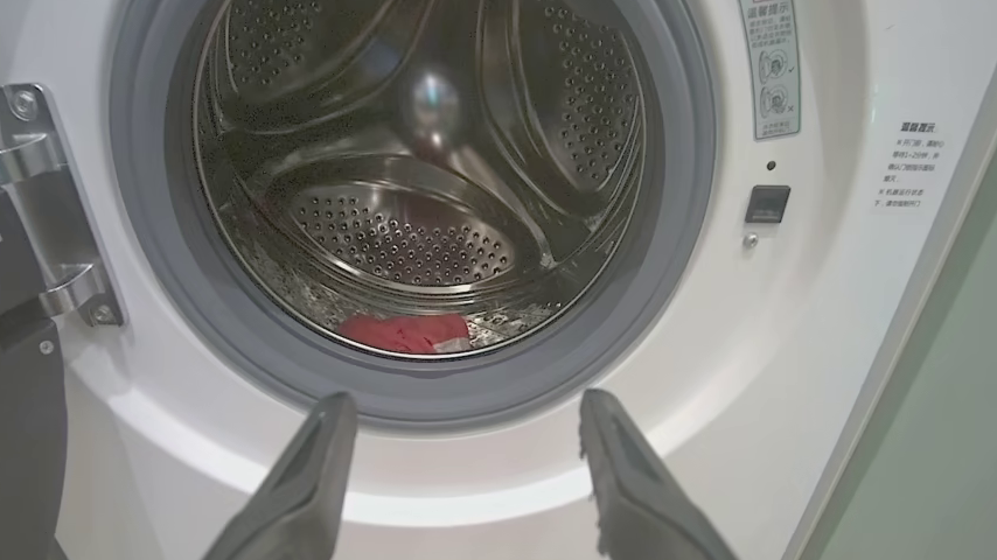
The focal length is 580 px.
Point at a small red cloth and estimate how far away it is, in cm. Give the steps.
Location: (426, 334)
Edges: (342, 335), (468, 333)
Apparent size = √((468 - 342)² + (335 - 333)²) = 126 px
Real size ≈ 9.1 cm
Distance from the camera = focal length × real size / apparent size = 580 × 9.1 / 126 = 41.9 cm
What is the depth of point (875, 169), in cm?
30.5
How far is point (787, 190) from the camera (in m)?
0.329
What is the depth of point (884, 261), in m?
0.337
